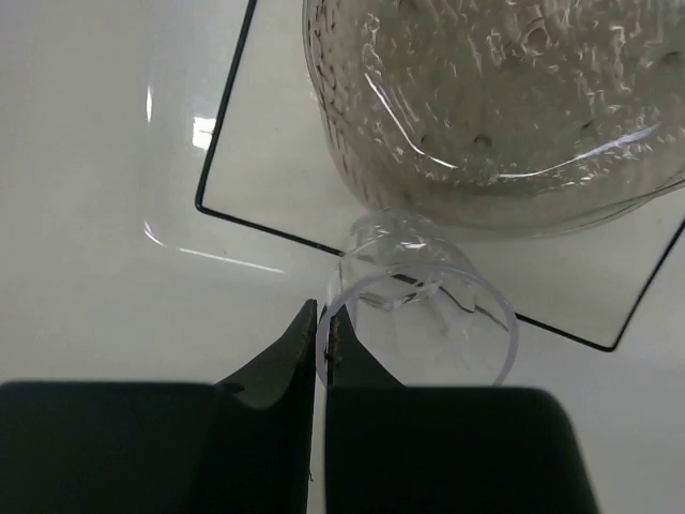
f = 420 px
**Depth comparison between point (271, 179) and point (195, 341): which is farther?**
point (195, 341)

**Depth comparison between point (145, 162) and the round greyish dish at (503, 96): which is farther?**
point (145, 162)

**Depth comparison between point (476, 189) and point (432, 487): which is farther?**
point (476, 189)

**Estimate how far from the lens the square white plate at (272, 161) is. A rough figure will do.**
approx. 0.19 m

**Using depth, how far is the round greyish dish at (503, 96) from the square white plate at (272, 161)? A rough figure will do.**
approx. 0.10 m

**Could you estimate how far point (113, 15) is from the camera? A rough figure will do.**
approx. 0.18 m

